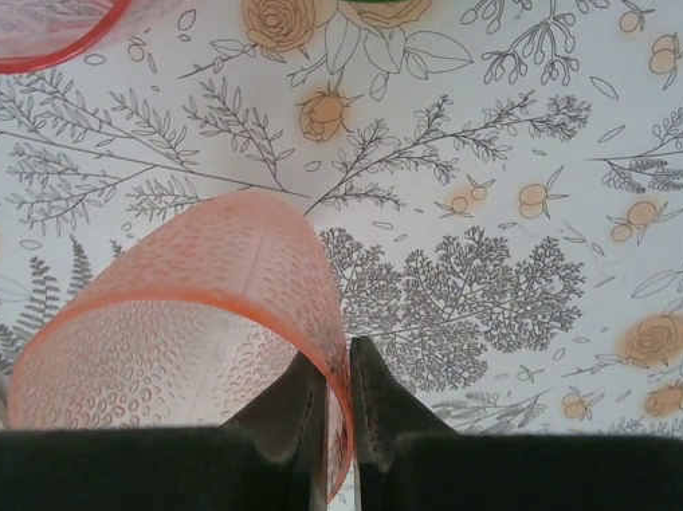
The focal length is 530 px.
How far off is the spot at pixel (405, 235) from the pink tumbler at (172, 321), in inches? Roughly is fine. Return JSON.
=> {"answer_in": 4}
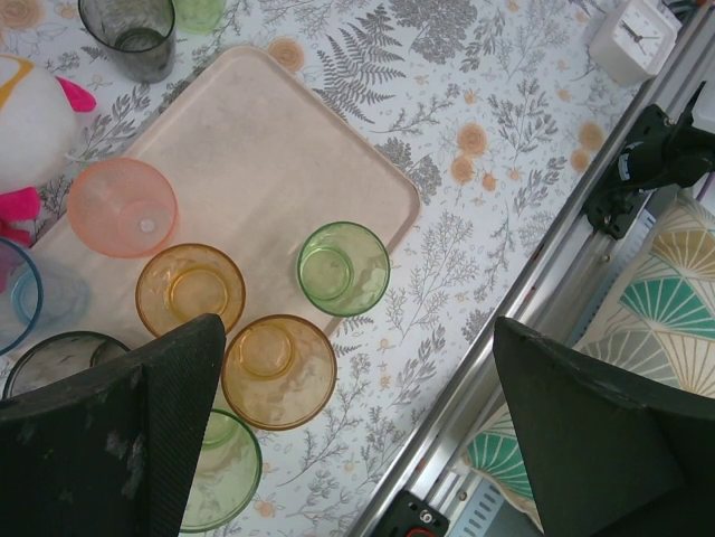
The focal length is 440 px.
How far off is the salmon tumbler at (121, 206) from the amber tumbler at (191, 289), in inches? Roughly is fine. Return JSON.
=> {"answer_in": 4}
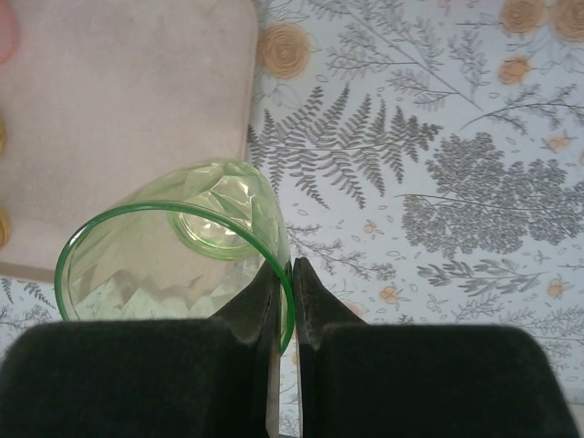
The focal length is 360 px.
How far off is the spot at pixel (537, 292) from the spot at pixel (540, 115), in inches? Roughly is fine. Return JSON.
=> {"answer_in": 6}
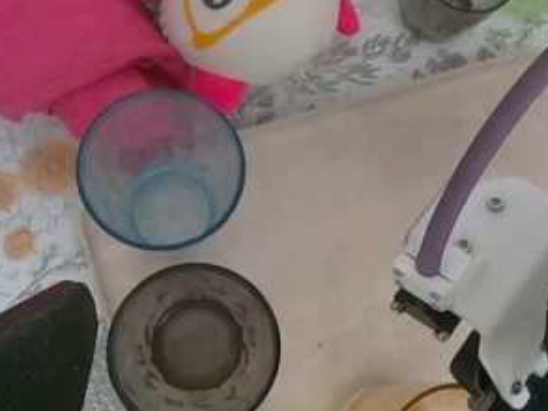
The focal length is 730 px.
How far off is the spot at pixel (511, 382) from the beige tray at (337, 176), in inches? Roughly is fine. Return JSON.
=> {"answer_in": 11}
